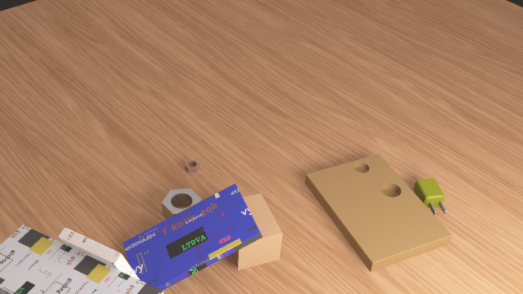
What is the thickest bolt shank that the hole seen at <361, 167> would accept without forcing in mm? 19
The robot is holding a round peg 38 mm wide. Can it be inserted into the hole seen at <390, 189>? no
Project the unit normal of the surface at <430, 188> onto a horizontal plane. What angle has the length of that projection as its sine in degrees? 0
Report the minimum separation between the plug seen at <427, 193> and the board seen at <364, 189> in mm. 5
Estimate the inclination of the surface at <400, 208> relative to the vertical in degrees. 90
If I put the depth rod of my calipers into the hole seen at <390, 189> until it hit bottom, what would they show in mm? 11
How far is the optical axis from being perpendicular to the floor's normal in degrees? 40
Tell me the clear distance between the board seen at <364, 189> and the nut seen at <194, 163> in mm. 130
